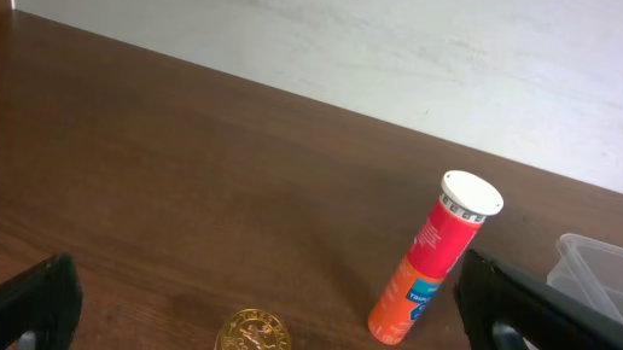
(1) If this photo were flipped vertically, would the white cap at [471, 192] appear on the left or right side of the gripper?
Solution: Right.
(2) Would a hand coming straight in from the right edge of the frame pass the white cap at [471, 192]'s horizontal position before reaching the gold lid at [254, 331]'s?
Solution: Yes.
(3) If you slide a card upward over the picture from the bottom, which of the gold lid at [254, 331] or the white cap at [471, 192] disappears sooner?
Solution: The gold lid.
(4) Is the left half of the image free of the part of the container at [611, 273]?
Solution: Yes.
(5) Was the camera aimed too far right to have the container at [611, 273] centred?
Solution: No.
